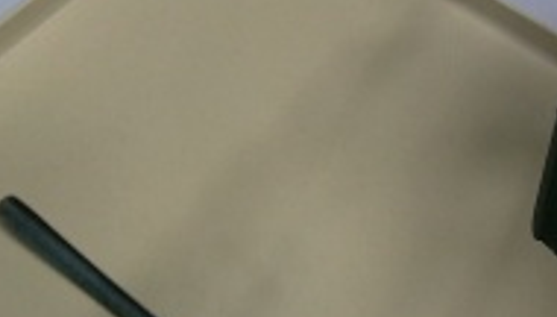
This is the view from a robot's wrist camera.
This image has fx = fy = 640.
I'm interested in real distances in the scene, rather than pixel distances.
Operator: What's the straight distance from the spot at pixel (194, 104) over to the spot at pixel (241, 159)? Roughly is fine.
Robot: roughly 3 centimeters
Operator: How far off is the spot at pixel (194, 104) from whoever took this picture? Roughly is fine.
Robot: roughly 26 centimeters
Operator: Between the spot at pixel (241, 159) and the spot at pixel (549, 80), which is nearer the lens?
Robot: the spot at pixel (241, 159)
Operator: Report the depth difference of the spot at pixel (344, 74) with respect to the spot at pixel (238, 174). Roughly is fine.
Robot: roughly 4 centimeters
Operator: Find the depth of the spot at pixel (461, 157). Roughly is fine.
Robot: roughly 28 centimeters
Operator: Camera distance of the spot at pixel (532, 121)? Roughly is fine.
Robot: roughly 31 centimeters
